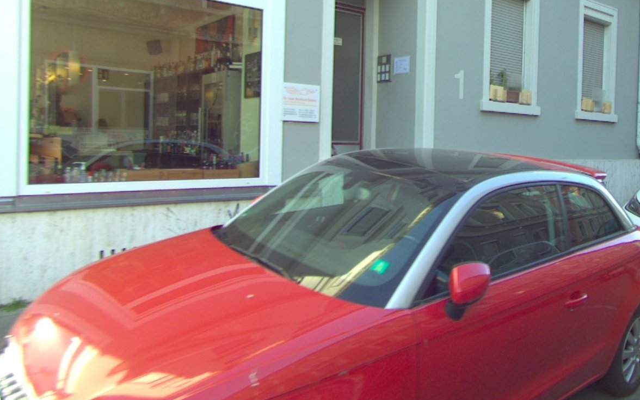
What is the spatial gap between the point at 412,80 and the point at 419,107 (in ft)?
1.27

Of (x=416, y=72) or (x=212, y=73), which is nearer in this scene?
(x=416, y=72)

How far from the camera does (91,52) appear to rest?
955 centimetres

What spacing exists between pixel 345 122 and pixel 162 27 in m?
4.31

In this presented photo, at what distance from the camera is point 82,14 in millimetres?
9062

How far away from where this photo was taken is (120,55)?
9826 mm

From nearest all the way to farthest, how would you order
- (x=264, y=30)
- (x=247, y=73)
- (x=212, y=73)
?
(x=264, y=30)
(x=247, y=73)
(x=212, y=73)

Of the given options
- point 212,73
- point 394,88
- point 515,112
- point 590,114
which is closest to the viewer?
point 394,88

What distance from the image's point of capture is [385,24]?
7.63 m

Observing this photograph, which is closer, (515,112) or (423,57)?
(423,57)

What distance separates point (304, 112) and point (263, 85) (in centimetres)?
59

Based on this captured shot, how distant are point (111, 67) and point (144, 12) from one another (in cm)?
155

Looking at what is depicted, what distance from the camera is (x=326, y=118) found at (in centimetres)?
621

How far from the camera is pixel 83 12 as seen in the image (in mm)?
8844

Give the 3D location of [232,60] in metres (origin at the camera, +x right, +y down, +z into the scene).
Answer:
(-1.05, -1.63, 6.52)

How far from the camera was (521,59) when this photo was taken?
832cm

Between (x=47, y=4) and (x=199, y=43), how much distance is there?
2213 mm

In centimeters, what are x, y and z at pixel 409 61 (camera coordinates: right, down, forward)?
(124, -185, 727)

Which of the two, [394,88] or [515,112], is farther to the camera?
[515,112]

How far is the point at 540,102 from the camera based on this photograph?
8.48 m

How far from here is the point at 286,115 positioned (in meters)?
5.87

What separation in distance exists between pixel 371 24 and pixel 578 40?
3983mm

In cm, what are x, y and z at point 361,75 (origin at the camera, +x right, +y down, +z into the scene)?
(61, -178, 792)
